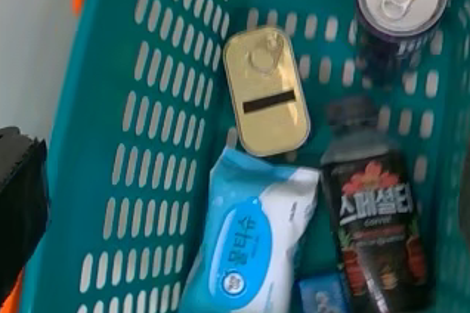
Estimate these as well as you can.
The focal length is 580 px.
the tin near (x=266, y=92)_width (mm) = 55
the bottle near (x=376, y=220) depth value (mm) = 410
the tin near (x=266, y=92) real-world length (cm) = 10.3
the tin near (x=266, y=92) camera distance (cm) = 45.7
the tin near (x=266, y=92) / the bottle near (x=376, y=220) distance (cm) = 13.0
